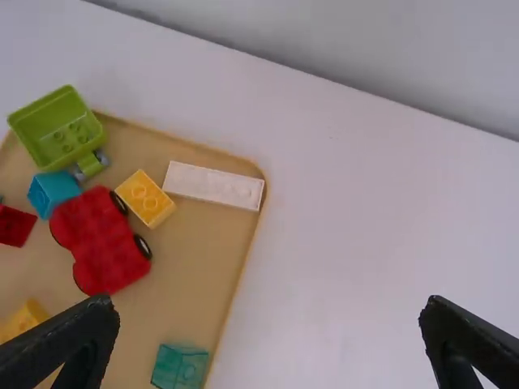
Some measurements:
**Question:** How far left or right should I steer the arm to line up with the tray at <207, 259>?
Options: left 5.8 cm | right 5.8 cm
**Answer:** left 5.8 cm

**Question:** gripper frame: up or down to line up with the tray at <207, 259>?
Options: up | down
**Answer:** down

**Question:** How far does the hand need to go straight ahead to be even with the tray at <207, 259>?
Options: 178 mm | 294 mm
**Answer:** 178 mm

